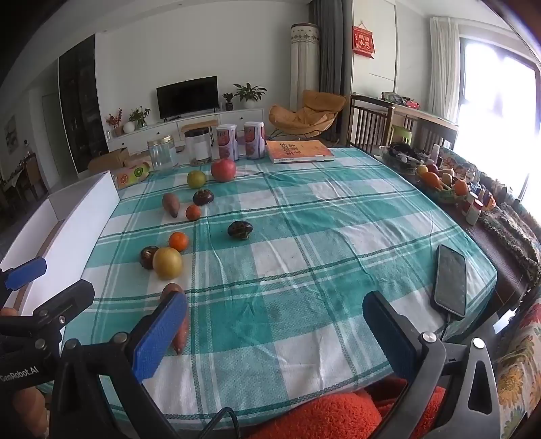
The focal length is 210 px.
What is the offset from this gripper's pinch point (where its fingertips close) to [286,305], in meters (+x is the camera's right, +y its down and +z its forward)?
(0.016, 0.059, 0.130)

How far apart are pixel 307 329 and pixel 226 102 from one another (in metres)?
3.004

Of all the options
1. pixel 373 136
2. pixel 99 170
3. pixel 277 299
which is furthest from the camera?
pixel 99 170

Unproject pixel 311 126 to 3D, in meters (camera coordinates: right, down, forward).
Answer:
(0.351, -0.974, 1.718)

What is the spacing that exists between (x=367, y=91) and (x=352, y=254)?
2644 mm

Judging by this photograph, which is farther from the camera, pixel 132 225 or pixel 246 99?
pixel 246 99

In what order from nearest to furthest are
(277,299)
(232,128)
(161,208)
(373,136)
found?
(277,299) < (161,208) < (232,128) < (373,136)

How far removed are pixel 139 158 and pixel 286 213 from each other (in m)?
2.687

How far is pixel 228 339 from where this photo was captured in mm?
222

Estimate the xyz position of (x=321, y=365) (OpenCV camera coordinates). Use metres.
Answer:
(0.053, 0.150, 0.195)

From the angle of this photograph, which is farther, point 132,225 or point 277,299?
point 132,225

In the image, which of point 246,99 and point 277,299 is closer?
point 277,299

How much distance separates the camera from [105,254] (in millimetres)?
322

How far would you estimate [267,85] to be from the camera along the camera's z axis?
7.934 ft

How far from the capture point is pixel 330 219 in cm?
40.3

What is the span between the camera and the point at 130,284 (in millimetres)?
275

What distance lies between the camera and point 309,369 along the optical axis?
0.193 m

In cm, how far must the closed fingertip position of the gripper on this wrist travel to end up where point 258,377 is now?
13.6

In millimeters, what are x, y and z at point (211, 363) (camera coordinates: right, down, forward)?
(-71, 149, 196)

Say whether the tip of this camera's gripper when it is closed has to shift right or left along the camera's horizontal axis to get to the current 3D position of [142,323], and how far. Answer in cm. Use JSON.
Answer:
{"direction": "left", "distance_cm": 5.8}

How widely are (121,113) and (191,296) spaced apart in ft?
10.850

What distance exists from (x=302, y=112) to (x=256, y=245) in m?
2.255

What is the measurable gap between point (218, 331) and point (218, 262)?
0.383 feet

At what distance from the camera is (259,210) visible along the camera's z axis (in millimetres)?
425

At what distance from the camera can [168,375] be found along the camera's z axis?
0.582 ft

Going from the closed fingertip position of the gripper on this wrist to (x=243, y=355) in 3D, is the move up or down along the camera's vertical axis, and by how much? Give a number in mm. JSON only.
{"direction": "down", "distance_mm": 104}

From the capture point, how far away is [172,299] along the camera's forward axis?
0.096 m
